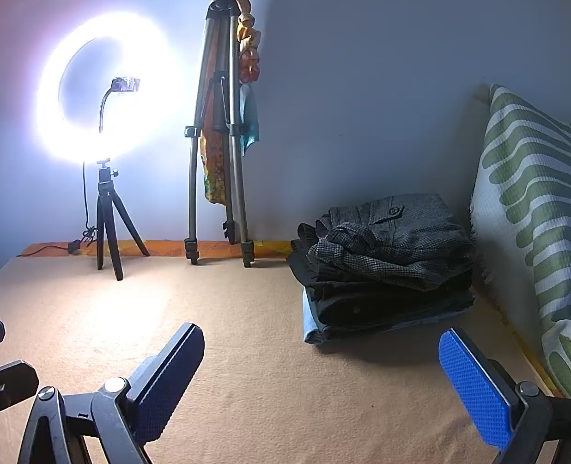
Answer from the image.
Tell me the distance between the camera and the folded tall tripod at <222, 130>. Use metres. Round it.
Answer:
0.47
Given the small tripod at <106, 187> and the green-patterned pillow at <561, 246>, return the one closer to the camera.
Answer:
green-patterned pillow
Determine whether the surface at <464, 269> is positioned farther from the camera than the surface at <364, 186>.
Answer:
No
Judging by depth only, is the surface at <237, 102> nearer to the viewer than the surface at <228, 401>?
Answer:
No
I'm trying to tell which is farther from the camera, the surface at <516, 80> or the surface at <427, 316>.
Answer:
surface at <516, 80>
Could you estimate how far the surface at <524, 353> is from the camera? Use metres. Round it.
Answer:
0.30
Please estimate how far the folded tall tripod at <222, 130> lies from the surface at <364, 186>. Use metres. Round it.
Answer:
0.30
